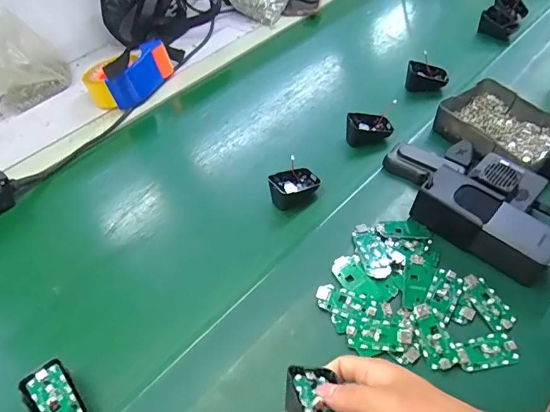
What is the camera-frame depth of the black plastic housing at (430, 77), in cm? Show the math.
Edges: (405, 78), (448, 78)
Physical size across the line of sight: about 7.3 cm
Size in the image = 448 - 405 = 43 px
Focal length: about 430 px
Distance from the camera = focal length * physical size / size in the image = 430 * 7.3 / 43 = 73.0 cm
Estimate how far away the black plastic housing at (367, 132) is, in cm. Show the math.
Edges: (346, 130), (394, 130)
Physical size across the line of sight: about 7.3 cm
Size in the image = 394 - 346 = 48 px
Distance from the camera = focal length * physical size / size in the image = 430 * 7.3 / 48 = 65.4 cm
